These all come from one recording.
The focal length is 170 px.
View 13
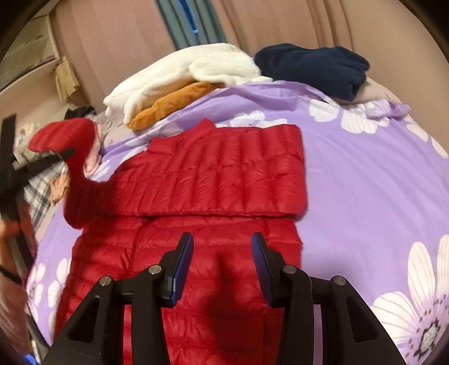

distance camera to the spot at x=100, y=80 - 74.5 centimetres
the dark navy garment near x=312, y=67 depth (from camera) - 27.0 centimetres
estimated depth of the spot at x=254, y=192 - 17.9 centimetres
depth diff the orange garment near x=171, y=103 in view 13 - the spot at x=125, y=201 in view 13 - 14.7 centimetres
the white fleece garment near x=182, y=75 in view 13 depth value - 35.7 centimetres
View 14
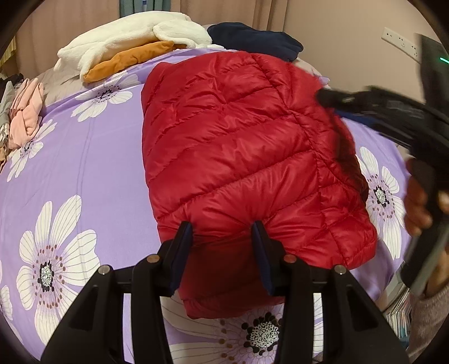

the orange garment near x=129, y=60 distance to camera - 33.0 centimetres
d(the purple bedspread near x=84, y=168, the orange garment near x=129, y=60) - 34.9 centimetres
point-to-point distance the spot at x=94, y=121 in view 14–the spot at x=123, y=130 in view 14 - 11.6 centimetres
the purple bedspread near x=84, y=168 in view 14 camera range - 21.8 centimetres
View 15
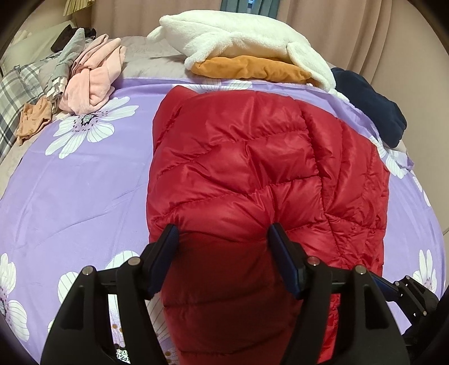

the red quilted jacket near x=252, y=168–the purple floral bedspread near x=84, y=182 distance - 24.8 centimetres
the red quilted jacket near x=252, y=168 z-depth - 11.5 centimetres
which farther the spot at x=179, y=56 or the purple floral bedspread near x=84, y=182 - The spot at x=179, y=56
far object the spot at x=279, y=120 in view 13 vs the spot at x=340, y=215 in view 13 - The spot at x=279, y=120 in view 13
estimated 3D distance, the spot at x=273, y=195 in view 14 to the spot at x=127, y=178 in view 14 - 20.1 centimetres
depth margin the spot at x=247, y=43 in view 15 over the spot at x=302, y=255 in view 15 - 22.0 centimetres
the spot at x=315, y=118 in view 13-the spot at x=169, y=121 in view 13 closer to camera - The spot at x=315, y=118 in view 13
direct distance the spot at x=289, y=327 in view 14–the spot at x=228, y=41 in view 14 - 67.8 centimetres
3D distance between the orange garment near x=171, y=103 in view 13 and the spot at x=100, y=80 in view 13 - 94.7 centimetres
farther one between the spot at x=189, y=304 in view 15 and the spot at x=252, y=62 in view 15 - The spot at x=252, y=62 in view 15
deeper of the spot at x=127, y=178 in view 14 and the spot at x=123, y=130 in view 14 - The spot at x=123, y=130 in view 14
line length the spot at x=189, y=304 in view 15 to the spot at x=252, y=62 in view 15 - 44.5 centimetres
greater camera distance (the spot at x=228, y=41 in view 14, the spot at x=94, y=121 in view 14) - The spot at x=228, y=41 in view 14
